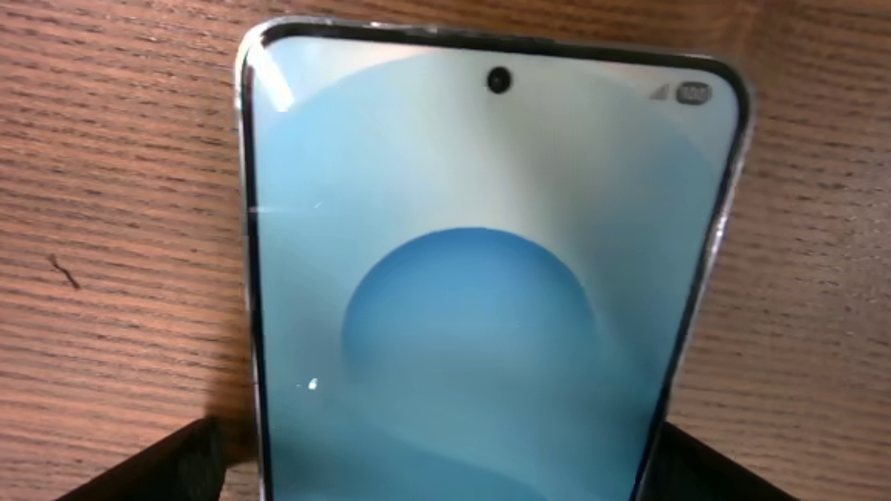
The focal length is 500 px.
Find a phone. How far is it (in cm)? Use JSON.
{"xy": [490, 174], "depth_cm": 7.3}
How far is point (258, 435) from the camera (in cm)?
9.5
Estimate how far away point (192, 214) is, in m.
0.082
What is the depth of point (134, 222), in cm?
8.2
